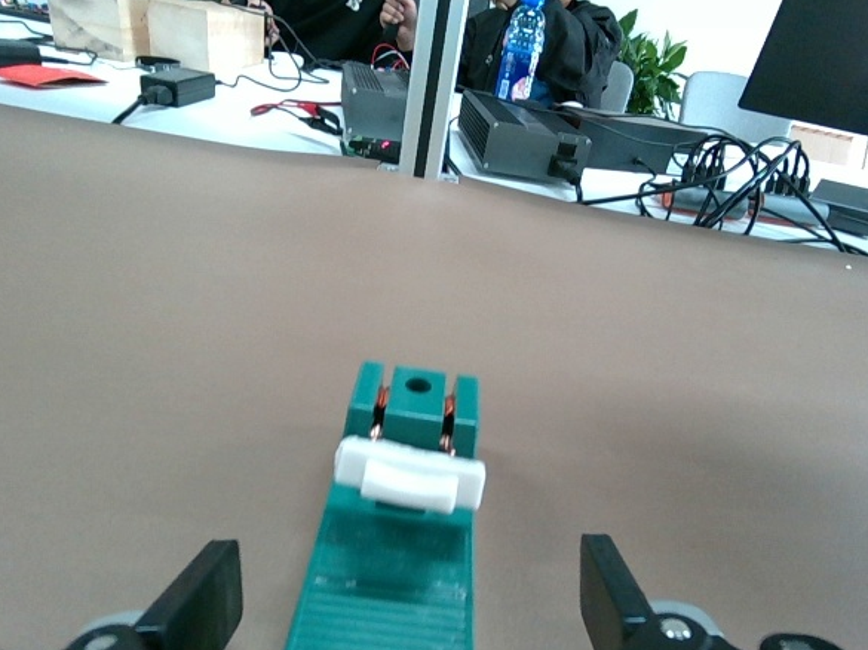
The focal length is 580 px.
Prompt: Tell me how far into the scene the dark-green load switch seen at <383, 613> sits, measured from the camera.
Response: 0.134 m

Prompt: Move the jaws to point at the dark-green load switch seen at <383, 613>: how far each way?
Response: Left: 0.005 m, down: 0.001 m

